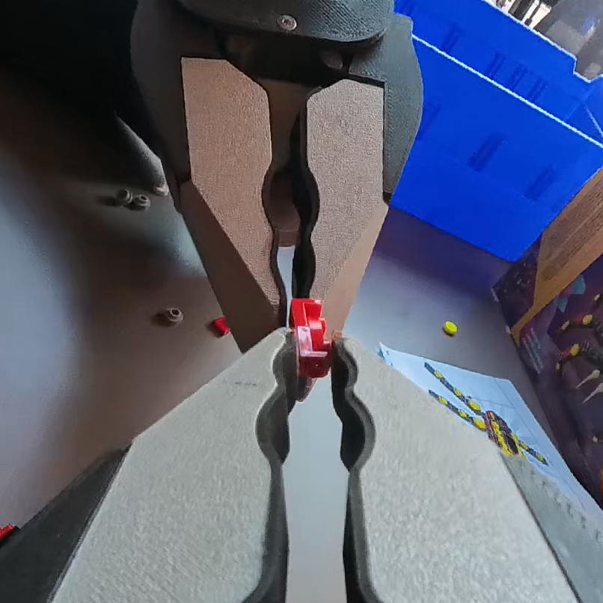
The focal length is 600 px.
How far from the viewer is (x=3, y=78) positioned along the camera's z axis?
0.343 meters

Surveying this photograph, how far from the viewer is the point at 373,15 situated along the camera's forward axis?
209 millimetres

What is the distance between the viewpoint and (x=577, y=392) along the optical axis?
327 millimetres

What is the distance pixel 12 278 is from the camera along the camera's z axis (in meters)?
0.247

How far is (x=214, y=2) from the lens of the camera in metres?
0.195

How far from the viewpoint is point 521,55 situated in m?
0.568

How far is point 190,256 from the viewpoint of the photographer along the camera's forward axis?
12.02 inches

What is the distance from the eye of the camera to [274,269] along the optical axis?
0.170 meters

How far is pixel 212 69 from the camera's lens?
0.191 metres

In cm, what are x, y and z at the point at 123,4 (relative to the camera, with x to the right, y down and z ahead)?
(-8.2, -13.2, 30.7)
